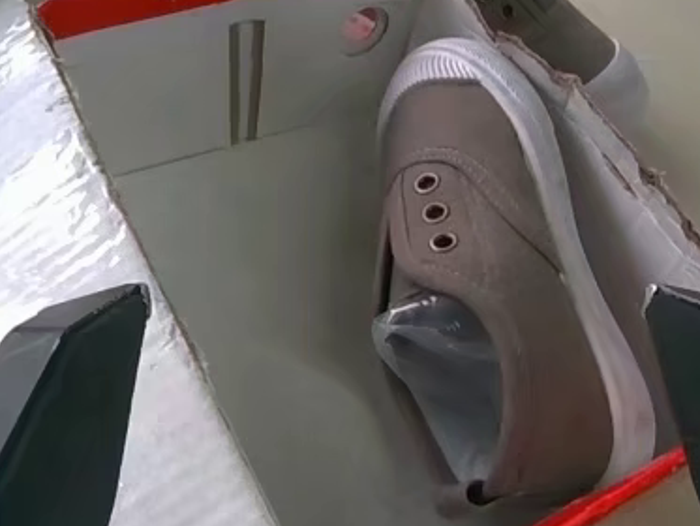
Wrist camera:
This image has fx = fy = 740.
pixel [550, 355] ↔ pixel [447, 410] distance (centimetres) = 4.2
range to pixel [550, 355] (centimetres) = 19.5
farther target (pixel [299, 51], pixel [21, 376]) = pixel [299, 51]
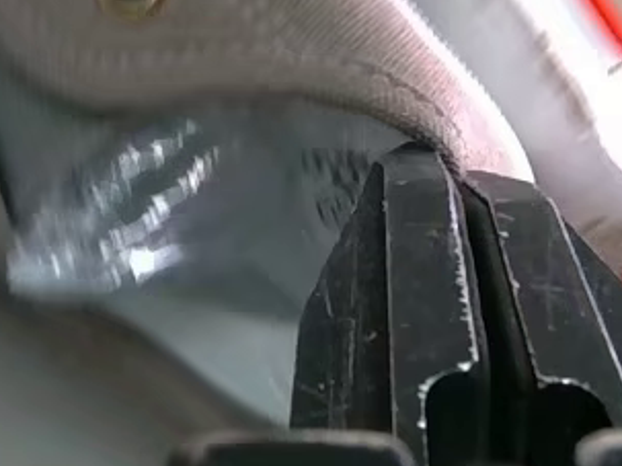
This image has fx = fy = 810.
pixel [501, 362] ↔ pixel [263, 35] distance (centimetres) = 5.2
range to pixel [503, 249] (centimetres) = 7.5
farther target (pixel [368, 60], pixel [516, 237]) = pixel [368, 60]
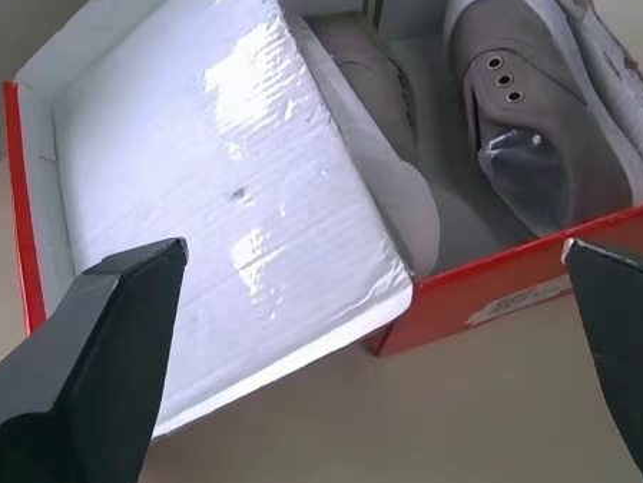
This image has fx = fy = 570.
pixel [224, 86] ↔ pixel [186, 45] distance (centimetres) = 4.0
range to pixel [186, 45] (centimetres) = 26.5
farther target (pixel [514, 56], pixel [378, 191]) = pixel [514, 56]
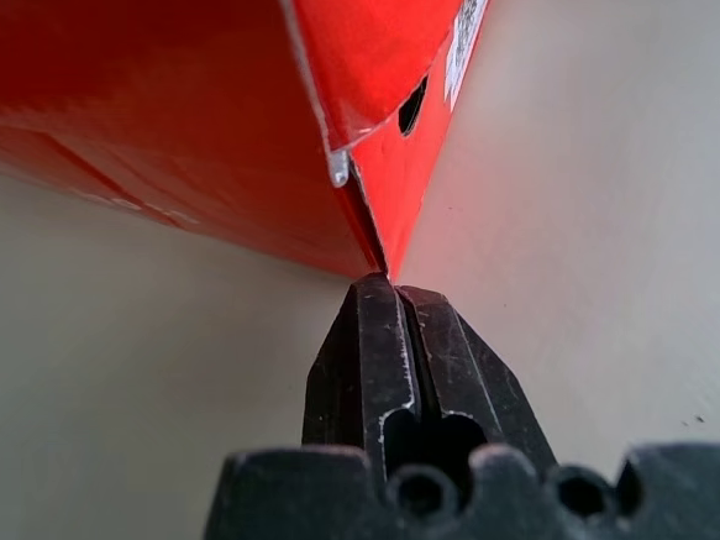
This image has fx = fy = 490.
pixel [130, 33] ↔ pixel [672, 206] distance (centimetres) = 13.3
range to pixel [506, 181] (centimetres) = 13.8
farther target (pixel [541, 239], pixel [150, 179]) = pixel [541, 239]
